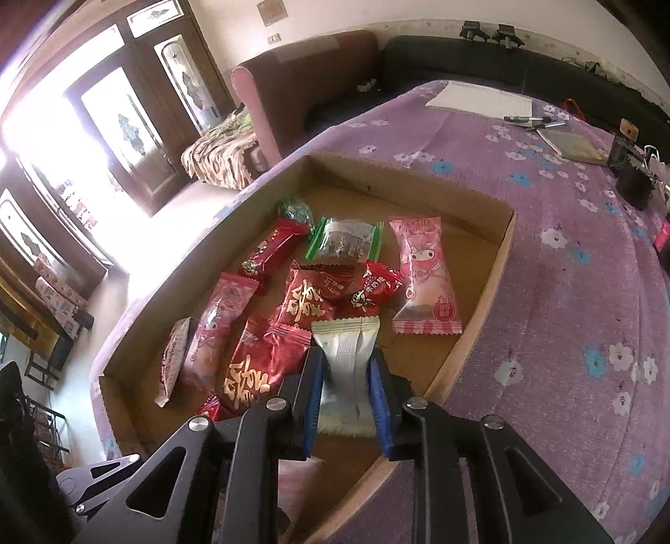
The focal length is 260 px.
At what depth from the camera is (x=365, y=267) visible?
168 millimetres

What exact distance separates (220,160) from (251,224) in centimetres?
176.8

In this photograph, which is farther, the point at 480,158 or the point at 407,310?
the point at 480,158

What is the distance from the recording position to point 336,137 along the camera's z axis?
31.0cm

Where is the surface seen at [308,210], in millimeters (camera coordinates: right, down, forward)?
(-29, -67, 216)

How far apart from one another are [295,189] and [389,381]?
21.4 centimetres

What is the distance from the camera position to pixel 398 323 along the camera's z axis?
14.7 cm

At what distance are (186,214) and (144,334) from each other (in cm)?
219.9

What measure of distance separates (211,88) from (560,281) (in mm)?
3412

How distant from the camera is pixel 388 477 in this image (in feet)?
0.27

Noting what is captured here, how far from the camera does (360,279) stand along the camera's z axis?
0.16m

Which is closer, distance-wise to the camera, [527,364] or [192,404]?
[527,364]

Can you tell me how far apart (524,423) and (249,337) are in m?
0.17

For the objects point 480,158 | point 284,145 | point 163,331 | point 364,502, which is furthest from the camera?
point 284,145

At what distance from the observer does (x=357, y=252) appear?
0.18 m

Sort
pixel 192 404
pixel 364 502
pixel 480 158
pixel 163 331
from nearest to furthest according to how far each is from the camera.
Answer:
pixel 364 502
pixel 192 404
pixel 163 331
pixel 480 158

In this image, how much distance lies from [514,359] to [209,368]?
19.7 cm

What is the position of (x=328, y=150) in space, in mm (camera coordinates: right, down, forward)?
(-16, -173, 292)

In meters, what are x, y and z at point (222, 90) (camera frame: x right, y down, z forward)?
(-1.401, -2.332, 2.143)

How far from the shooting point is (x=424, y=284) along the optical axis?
0.487 feet

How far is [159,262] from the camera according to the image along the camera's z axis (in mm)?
1644

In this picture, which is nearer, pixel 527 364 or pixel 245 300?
pixel 527 364

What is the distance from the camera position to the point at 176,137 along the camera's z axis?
205.0cm
